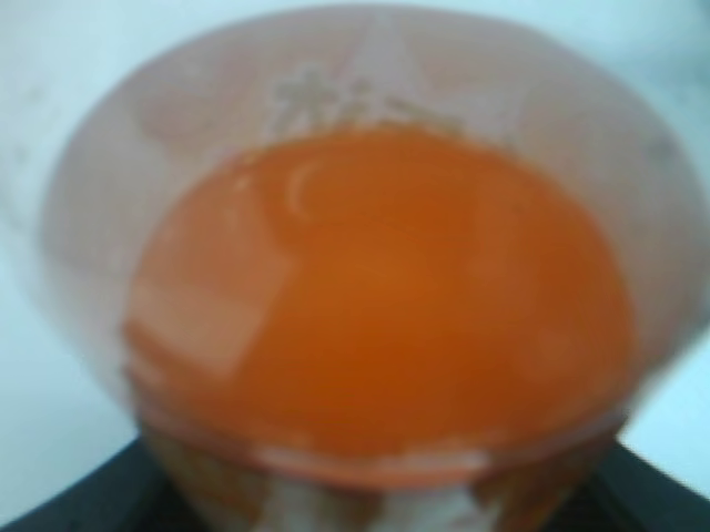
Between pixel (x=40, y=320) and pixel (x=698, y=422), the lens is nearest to pixel (x=698, y=422).
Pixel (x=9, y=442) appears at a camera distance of 19.8 centimeters.
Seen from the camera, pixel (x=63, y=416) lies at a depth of 20.4 centimeters.
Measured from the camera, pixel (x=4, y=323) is 23.1 centimeters away.
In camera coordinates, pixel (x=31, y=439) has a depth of 19.9 centimeters.
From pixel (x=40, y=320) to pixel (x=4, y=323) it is 1.4 centimeters.
